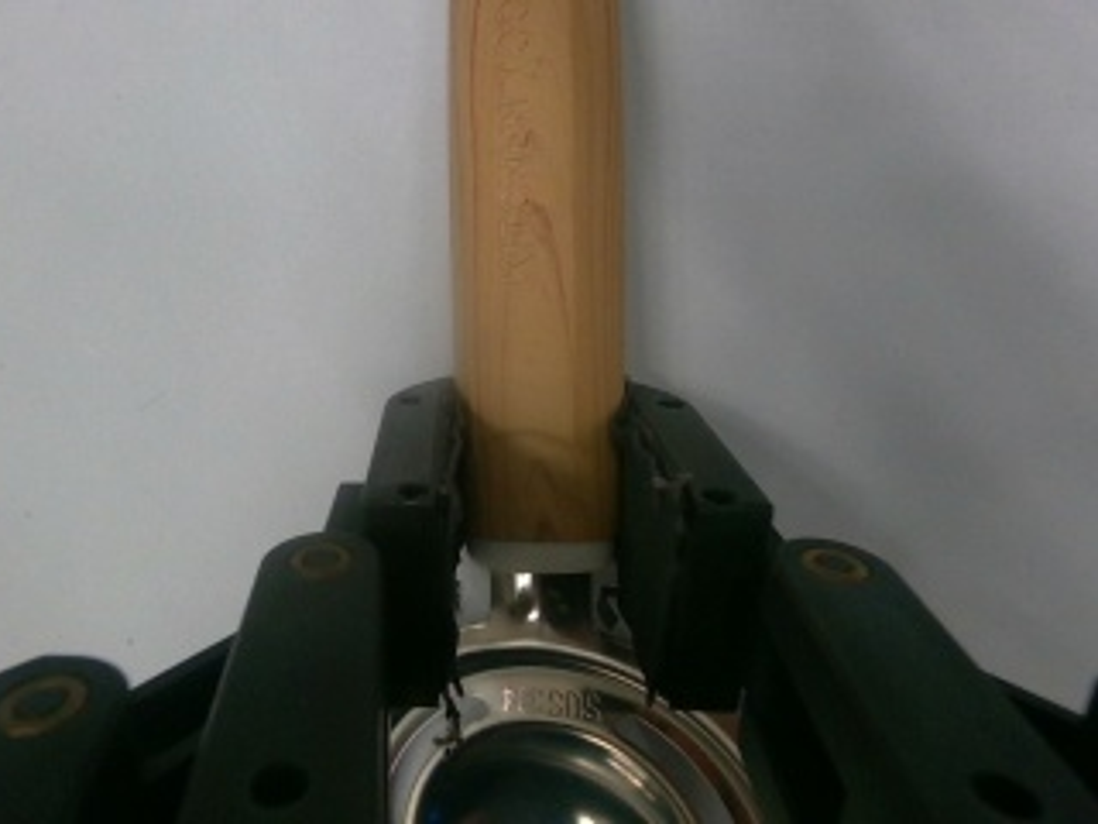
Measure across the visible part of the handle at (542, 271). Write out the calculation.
Real size ~ 2.0 cm
Edge pixels: (454, 271), (622, 271)
Apparent size = 622 - 454 = 168 px
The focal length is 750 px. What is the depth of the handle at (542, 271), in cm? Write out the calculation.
Distance = focal length * real size / apparent size = 750 * 2.0 / 168 = 8.9 cm
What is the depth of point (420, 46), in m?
0.111
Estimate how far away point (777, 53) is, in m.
0.104
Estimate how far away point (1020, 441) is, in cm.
10.1
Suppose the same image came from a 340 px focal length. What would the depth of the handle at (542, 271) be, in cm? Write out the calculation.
Distance = focal length * real size / apparent size = 340 * 2.0 / 168 = 4.0 cm
